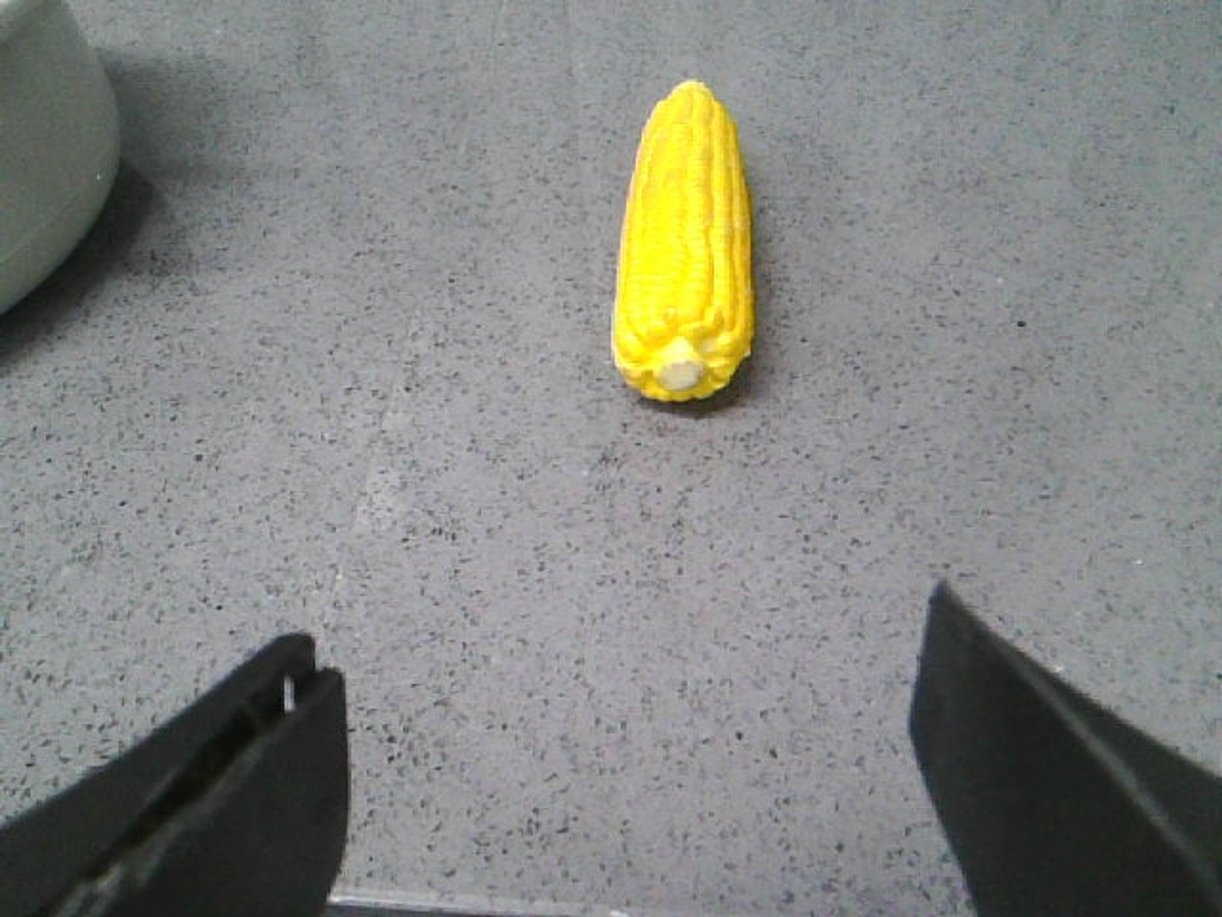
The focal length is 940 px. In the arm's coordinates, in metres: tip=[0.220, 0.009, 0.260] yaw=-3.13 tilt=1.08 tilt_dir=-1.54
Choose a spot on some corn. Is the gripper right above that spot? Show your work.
Corn: at (684, 306)
Spot straight below the gripper: below the image
Error right in the image ≈ 0.018 m
Error up in the image ≈ 0.183 m
Image right, in the arm's axes = (cos(yaw), sin(yaw)) = (cos(-3.13), sin(-3.13)) = (-1.000, -0.012)
Image up, in the arm's axes = (-sin(yaw), cos(yaw)) = (0.012, -1.000)
Move = error right * image right + error up * image up = 0.018 * (-1.000, -0.012) + 0.183 * (0.012, -1.000) = (-0.016, -0.183) m
Target = tip + move = (0.220, 0.009) + (-0.016, -0.183) = (0.204, -0.174) m
Length of the move = sqrt((-0.016)^2 + (-0.183)^2) = 0.184 m
Lined up (within 0.02 m)? 0.184 >= 0.02, so no
